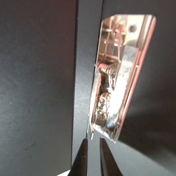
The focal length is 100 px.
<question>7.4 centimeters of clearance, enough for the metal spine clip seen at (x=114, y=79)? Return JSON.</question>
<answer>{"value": true}</answer>
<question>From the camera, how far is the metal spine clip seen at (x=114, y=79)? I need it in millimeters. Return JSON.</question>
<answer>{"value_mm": 84}</answer>
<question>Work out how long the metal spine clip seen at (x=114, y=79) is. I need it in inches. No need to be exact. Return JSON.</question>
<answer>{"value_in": 4}</answer>
